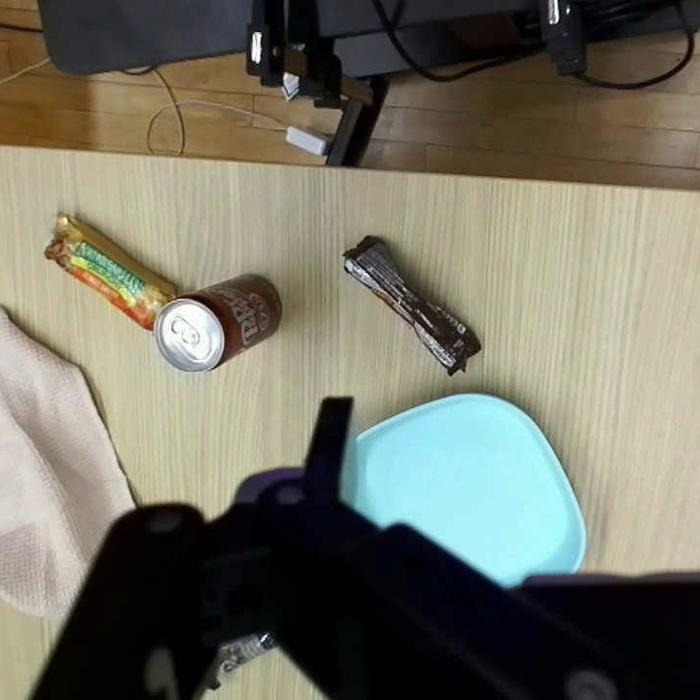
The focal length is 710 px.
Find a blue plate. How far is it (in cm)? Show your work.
Position in the image: (474, 486)
Edge pixels: (370, 428), (586, 532)
Size in pixels = √((586 − 370)² + (532 − 428)²) = 240 px
Actual size ≈ 19.0 cm
Depth = focal length × actual size / size in pixels = 710 × 19.0 / 240 = 56.2 cm
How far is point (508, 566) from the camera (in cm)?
60.1
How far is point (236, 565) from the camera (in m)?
0.104
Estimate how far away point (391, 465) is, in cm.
60.3
